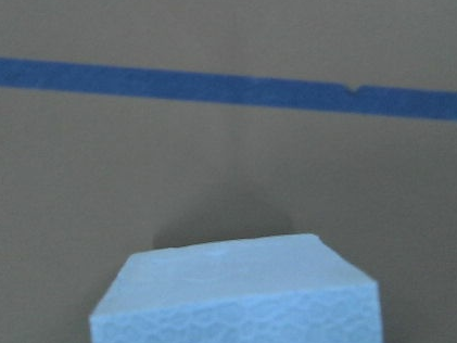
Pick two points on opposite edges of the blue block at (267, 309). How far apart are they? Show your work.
Actual size ≈ 5.8 cm
Opposite edges: (96, 309), (379, 309)
Size in pixels = 379 - 96 = 283 px
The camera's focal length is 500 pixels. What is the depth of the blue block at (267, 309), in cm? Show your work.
Distance from the camera = focal length * actual size / size in pixels = 500 * 5.8 / 283 = 10.2 cm
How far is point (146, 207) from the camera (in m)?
0.172
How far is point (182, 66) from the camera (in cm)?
17.4
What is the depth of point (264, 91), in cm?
17.4
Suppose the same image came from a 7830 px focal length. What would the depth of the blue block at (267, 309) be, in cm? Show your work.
Distance from the camera = focal length * actual size / size in pixels = 7830 * 5.8 / 283 = 160.5 cm
